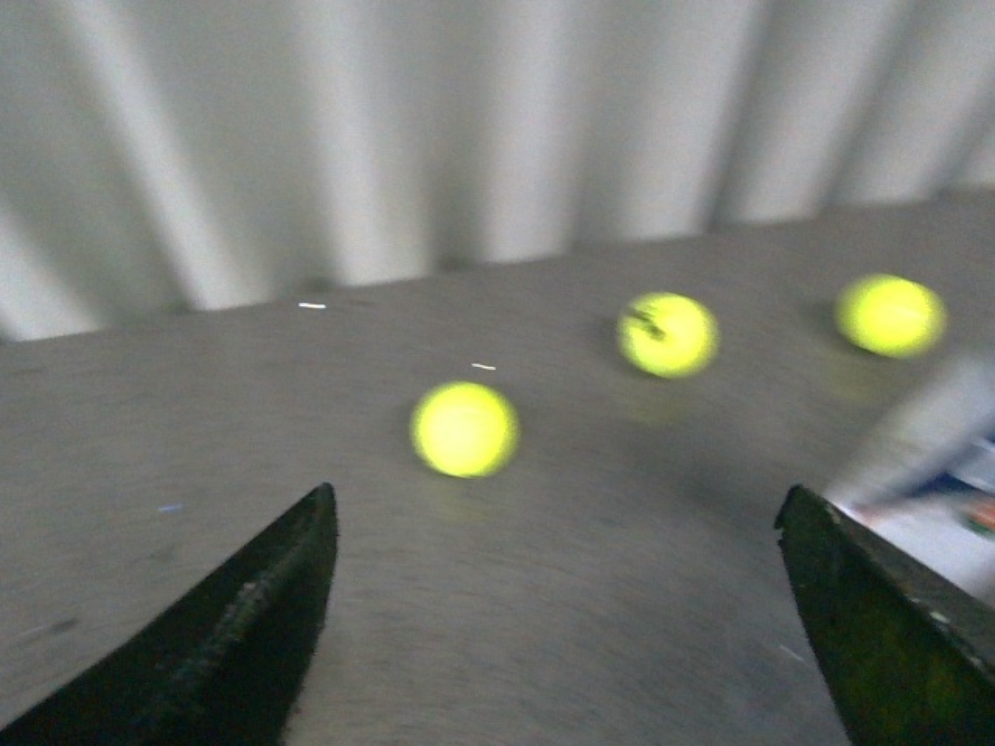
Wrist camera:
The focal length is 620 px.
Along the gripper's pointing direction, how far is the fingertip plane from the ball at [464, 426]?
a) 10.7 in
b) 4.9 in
a) 10.7 in
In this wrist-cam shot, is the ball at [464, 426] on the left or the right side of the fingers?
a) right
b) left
b) left
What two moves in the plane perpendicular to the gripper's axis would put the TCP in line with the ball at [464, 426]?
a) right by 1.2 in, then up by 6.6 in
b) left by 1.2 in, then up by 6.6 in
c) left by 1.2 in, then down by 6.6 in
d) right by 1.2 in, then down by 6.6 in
c) left by 1.2 in, then down by 6.6 in
